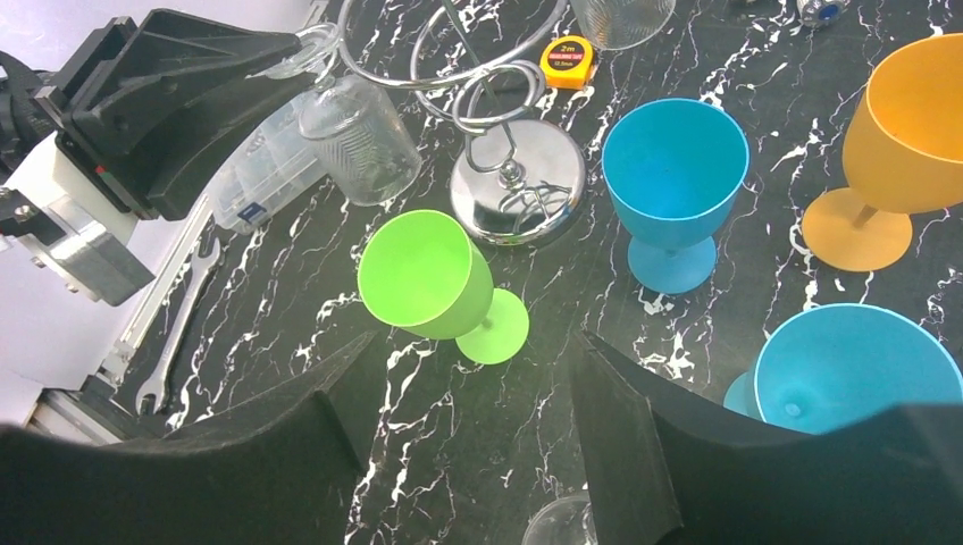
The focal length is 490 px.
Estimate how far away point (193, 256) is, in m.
0.637
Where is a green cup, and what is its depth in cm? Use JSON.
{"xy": [426, 286], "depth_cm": 40.0}
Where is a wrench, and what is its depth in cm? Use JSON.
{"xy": [202, 263], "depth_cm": 62.4}
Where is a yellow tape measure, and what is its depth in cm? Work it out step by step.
Location: (567, 57)
Opposite edges: (564, 88), (568, 36)
Size in pixels = sqrt((568 - 564)^2 + (88 - 36)^2) = 52 px
True size ≈ 5.9 cm
Depth = focal length * true size / size in pixels = 490 * 5.9 / 52 = 55.6 cm
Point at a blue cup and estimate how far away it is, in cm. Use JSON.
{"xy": [677, 147], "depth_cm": 33.8}
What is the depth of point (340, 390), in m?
0.109
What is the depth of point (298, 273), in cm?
57.5
